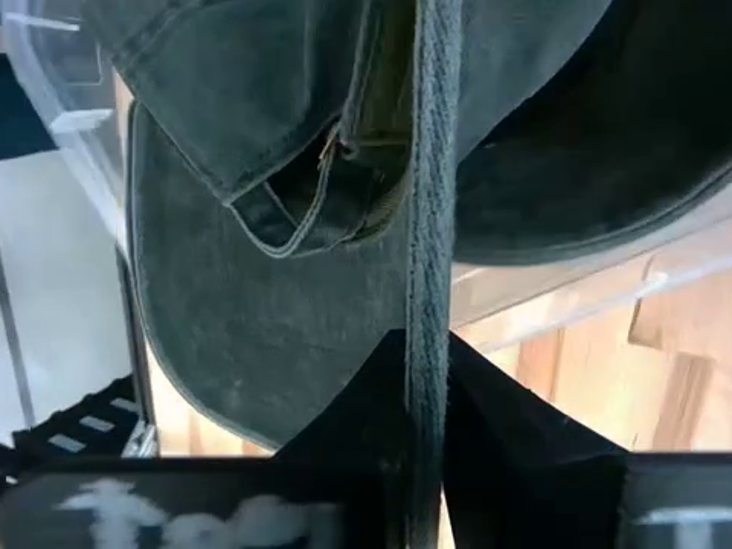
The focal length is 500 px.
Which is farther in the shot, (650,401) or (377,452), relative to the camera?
(650,401)

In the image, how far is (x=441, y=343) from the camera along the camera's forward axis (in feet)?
0.24

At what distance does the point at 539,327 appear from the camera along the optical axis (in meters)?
0.29

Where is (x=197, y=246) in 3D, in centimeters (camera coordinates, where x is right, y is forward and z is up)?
(-6.0, 17.8, 1.0)

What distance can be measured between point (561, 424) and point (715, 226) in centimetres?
22.9

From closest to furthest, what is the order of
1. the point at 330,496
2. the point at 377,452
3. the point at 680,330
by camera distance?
the point at 330,496, the point at 377,452, the point at 680,330

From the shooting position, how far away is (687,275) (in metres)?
0.25

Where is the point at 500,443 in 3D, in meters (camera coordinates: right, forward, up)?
(0.017, 0.061, -0.021)

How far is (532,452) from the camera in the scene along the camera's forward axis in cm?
5.7

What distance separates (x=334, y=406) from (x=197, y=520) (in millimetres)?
35

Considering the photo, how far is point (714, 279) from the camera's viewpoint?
0.794 ft

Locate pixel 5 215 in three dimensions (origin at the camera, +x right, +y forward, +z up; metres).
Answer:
(-1.021, 1.423, 0.167)

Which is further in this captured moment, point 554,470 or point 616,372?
point 616,372

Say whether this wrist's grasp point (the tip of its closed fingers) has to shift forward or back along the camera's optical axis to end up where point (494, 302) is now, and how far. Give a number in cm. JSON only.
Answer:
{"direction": "forward", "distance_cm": 18.5}

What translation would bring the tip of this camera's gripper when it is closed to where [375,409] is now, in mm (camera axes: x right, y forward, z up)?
(-13, -40, 0)

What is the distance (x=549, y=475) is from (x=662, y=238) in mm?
243

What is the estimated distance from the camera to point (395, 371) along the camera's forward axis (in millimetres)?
83

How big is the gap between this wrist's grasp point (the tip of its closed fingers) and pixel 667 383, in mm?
222

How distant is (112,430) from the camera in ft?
1.95

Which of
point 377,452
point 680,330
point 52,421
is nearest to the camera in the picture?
point 377,452

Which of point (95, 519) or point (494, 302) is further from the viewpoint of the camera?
point (494, 302)

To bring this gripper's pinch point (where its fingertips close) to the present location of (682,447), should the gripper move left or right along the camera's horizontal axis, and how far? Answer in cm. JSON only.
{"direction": "right", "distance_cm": 16.4}

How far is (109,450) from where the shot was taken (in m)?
0.57

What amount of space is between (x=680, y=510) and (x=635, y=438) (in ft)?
0.95

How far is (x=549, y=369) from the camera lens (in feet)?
0.95

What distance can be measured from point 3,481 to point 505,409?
67.8 centimetres

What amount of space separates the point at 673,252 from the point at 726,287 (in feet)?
0.10
